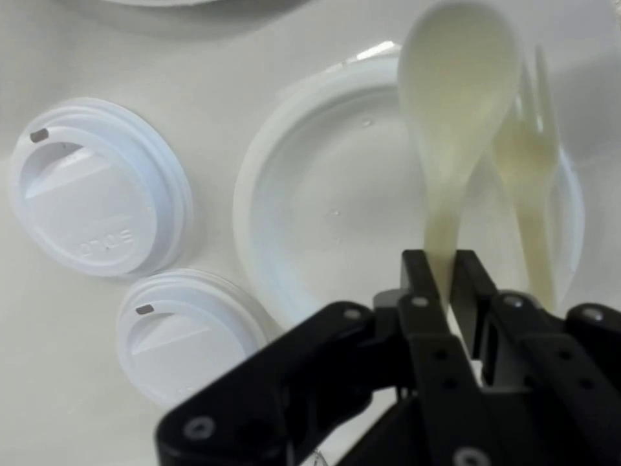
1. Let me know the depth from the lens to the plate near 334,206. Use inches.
8.5 in
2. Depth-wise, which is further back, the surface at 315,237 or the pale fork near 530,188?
the surface at 315,237
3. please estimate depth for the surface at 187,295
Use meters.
0.240 m
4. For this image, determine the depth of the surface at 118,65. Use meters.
0.215 m
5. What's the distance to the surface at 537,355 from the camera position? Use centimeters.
9.4 cm
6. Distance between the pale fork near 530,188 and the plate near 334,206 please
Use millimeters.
84 mm
